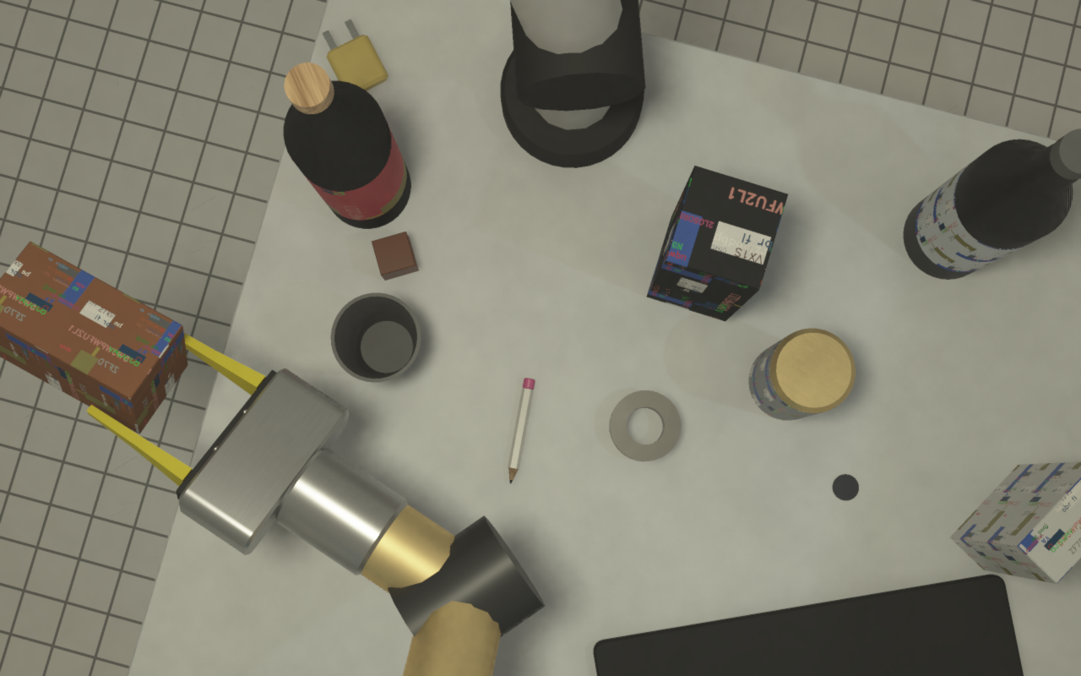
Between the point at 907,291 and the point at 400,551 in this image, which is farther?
the point at 907,291

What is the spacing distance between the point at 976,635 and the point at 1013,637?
30mm

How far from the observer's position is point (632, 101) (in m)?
1.16

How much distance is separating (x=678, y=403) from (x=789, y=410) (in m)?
0.12

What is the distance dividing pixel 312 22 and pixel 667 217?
91.8 centimetres

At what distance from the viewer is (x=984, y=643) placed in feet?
3.71

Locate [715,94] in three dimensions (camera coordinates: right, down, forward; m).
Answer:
(0.154, -0.214, 1.194)

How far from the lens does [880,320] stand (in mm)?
1171

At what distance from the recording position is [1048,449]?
1159mm

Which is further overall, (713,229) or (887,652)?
(887,652)

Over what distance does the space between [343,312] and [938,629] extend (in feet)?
1.83

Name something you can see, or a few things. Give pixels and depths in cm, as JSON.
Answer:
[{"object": "bottle", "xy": [344, 148], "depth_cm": 96.9}]

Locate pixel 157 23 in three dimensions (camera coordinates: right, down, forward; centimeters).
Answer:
(-54.1, -44.5, 191.8)

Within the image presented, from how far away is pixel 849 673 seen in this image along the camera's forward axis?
1.13 m

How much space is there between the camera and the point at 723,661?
3.704 feet

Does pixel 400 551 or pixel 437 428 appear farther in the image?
pixel 437 428

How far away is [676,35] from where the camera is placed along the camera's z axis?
191.1 centimetres

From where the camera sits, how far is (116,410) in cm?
98.0
